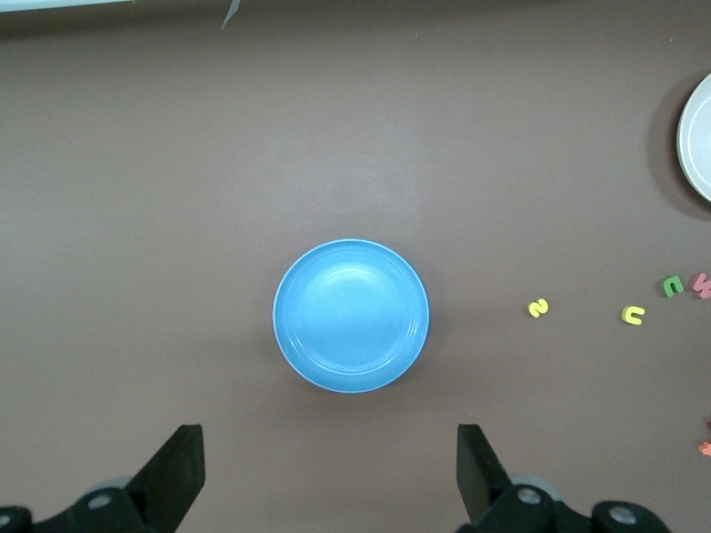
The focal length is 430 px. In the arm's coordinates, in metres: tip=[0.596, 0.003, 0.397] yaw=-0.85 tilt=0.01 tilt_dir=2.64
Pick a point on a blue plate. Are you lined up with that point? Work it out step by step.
Blue plate: at (351, 310)
Going straight down, the gripper lands at: (353, 291)
Gap right in the picture ≈ -0.003 m
Gap up in the picture ≈ -0.026 m
Picture right, in the arm's axes = (cos(yaw), sin(yaw)) = (cos(-0.85), sin(-0.85)) = (0.660, -0.751)
Picture up, in the arm's axes = (-sin(yaw), cos(yaw)) = (0.751, 0.660)
Move = gap right × picture right + gap up × picture up = -0.003 × (0.660, -0.751) + (-0.026) × (0.751, 0.660) = (-0.022, -0.015) m
Goal = tip + move = (0.596, 0.003) + (-0.022, -0.015) = (0.574, -0.012) m
Distance to move = √((-0.022)² + (-0.015)²) = 0.027 m
Lined up (within 0.02 m)? 0.027 ≥ 0.02, so no
